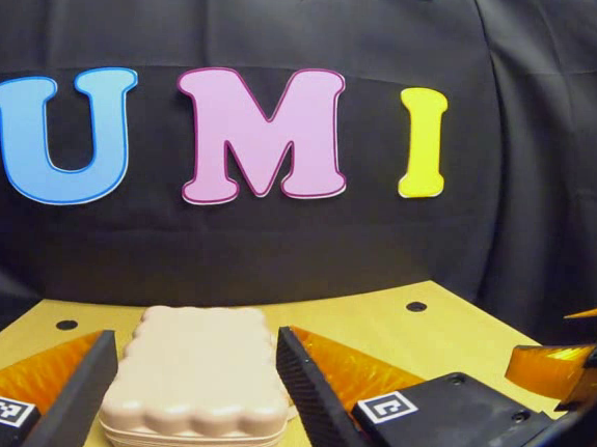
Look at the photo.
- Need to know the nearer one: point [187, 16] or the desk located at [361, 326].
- point [187, 16]
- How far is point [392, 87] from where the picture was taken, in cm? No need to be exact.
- 76 cm
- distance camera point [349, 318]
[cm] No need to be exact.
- 80 cm
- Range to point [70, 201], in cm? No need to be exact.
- 59 cm
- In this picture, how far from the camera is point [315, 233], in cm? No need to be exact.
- 81 cm
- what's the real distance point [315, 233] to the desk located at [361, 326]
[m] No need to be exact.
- 0.28 m
